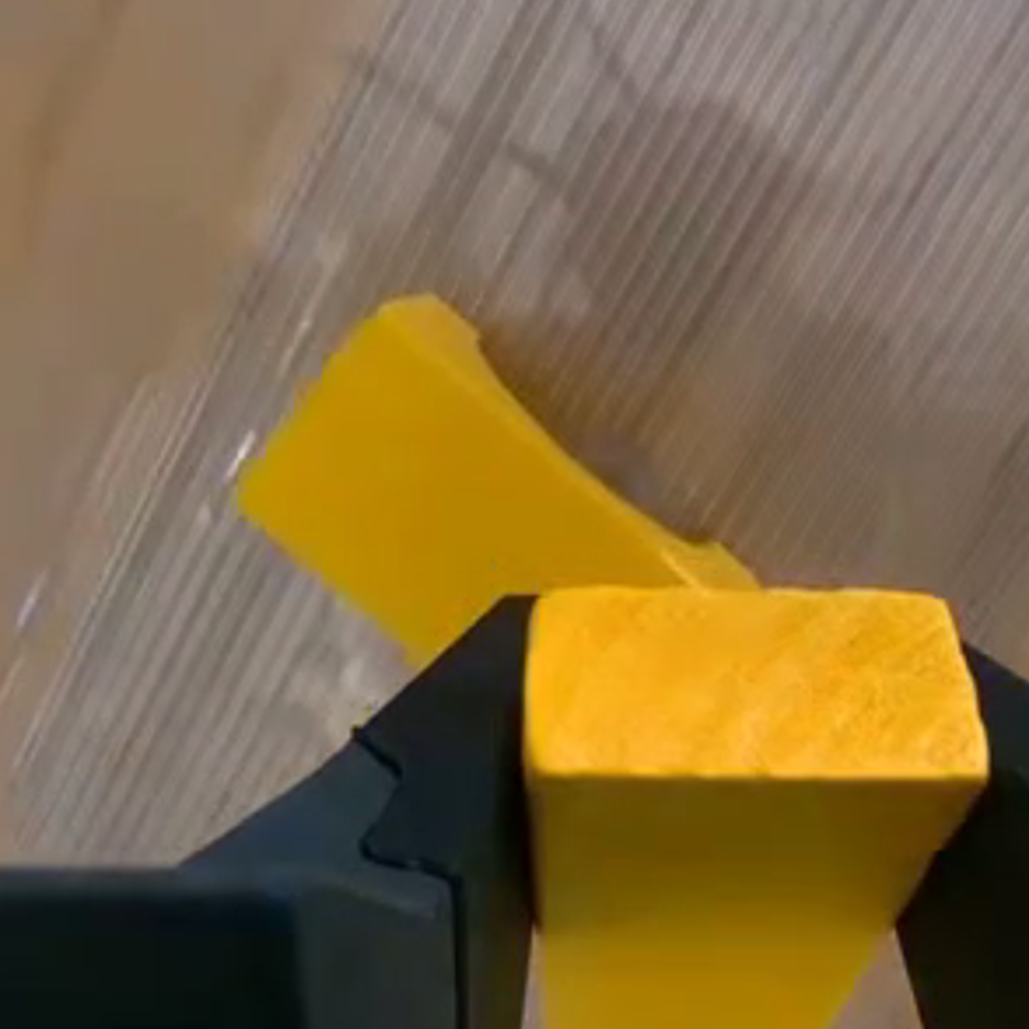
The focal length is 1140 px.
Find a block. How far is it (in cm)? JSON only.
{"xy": [411, 484], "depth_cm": 12.6}
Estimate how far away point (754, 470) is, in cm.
14.7
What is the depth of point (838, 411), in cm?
14.5
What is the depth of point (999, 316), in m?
0.143
